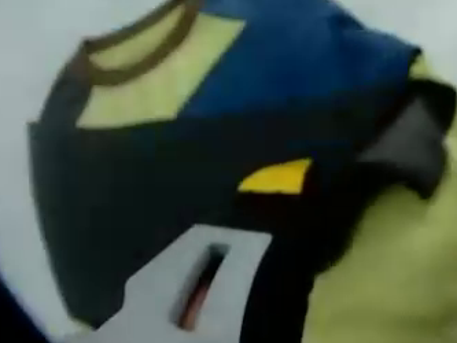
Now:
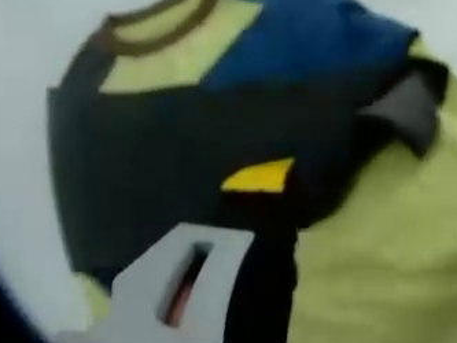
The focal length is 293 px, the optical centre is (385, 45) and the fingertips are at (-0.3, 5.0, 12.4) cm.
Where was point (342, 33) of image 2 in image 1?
[334, 49]
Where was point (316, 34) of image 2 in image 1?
[304, 54]
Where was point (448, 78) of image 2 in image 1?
[456, 103]
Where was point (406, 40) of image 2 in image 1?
[408, 58]
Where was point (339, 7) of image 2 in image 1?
[330, 20]
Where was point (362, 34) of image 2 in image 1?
[358, 51]
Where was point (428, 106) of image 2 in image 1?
[435, 136]
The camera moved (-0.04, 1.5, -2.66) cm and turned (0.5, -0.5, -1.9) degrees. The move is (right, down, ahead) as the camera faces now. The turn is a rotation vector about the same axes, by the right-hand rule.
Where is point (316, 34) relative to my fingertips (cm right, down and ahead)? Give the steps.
In image 1: (304, 54)
Lens distortion: small
With the camera's turn undone = (304, 54) rotated by (-0.5, 0.5, 1.9) degrees = (306, 54)
Parallax in y = 54 - 34 = 20 px
Pixels from centre = 54 - 45 = 9 px
Depth = (focal length * move down - pixels from centre * move ahead) / parallax = (293 * 1.5 - 9 * (-2.66)) / 20 = (439.5 - (-23.94)) / 20 = 463.44 / 20 = 23.2 cm
Right of the camera = (x - centre x) * depth / focal length = (316 - 385) * 23.2 / 293 = -5.5 cm
Down from the camera = (y - centre y) * depth / focal length = (34 - 45) * 23.2 / 293 = -0.9 cm
From the fingertips = (right, down, depth) - fingertips = (-5.5, -0.9, 23.2) - (-0.3, 5.0, 12.4) = (-5.2, -5.9, 10.8) cm
Between the fingers? no
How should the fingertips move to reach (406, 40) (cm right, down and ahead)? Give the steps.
In image 1: (408, 58)
Lens distortion: small
With the camera's turn undone = (408, 58) rotated by (-0.5, 0.5, 1.9) degrees = (410, 61)
Parallax in y = 61 - 40 = 21 px
Pixels from centre = 61 - 45 = 16 px
Depth = (focal length * move down - pixels from centre * move ahead) / parallax = (293 * 1.5 - 16 * (-2.66)) / 21 = (439.5 - (-42.56)) / 21 = 482.06 / 21 = 23.0 cm
Right of the camera = (x - centre x) * depth / focal length = (406 - 385) * 23.0 / 293 = 1.6 cm
Down from the camera = (y - centre y) * depth / focal length = (40 - 45) * 23.0 / 293 = -0.4 cm
From the fingertips = (right, down, depth) - fingertips = (1.6, -0.4, 23.0) - (-0.3, 5.0, 12.4) = (1.9, -5.4, 10.6) cm
Between the fingers? no
